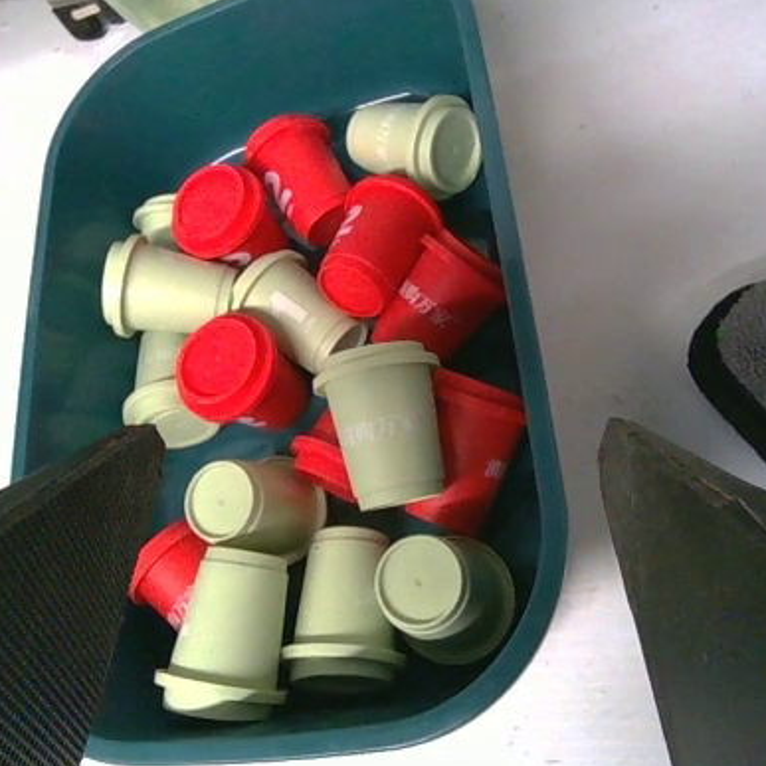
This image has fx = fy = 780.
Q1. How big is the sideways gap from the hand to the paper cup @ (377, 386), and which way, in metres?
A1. 0.005 to the right

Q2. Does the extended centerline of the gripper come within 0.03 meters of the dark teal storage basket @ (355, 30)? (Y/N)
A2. Y.

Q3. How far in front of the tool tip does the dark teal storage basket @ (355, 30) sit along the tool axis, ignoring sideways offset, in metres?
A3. 0.190

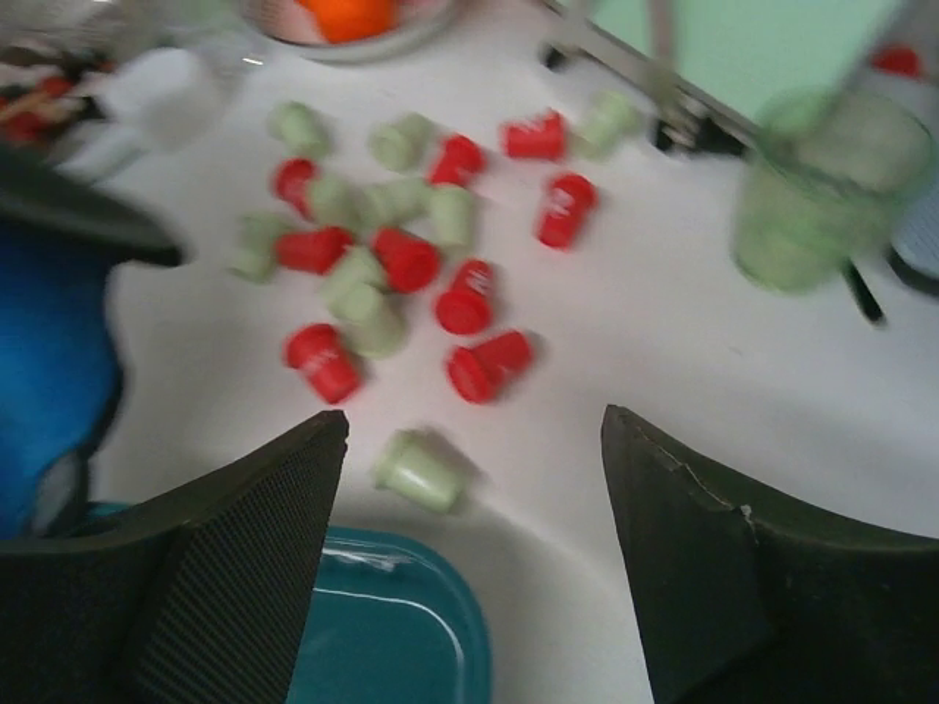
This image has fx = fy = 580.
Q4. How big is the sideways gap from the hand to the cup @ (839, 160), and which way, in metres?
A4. 0.218 to the right

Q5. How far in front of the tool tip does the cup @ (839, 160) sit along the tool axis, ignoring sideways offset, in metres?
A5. 0.219

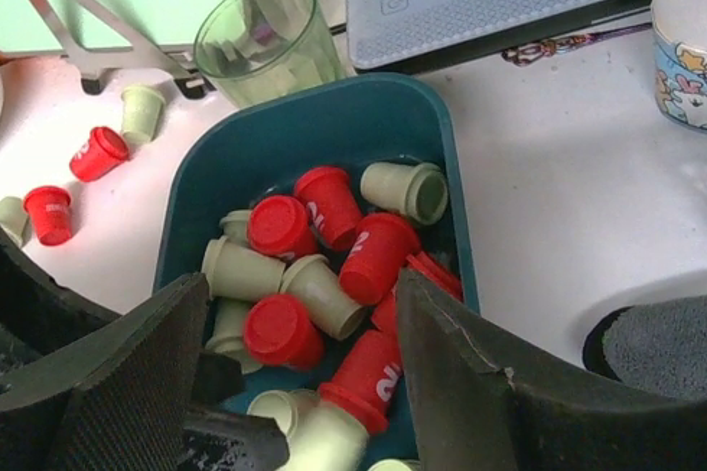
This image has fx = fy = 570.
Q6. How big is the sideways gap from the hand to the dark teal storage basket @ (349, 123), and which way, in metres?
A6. 0.034 to the right

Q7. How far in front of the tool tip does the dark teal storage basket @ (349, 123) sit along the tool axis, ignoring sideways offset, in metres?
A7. 0.179

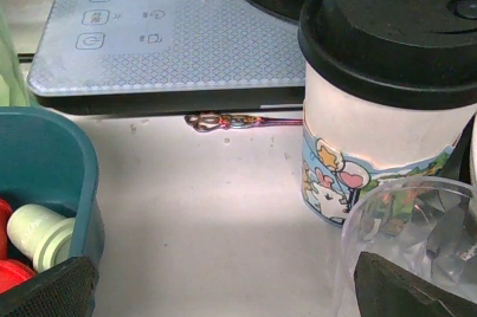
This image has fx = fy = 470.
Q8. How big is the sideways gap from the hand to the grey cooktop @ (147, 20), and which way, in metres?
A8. 0.044 to the left

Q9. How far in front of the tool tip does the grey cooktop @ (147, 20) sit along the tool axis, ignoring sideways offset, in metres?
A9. 0.207

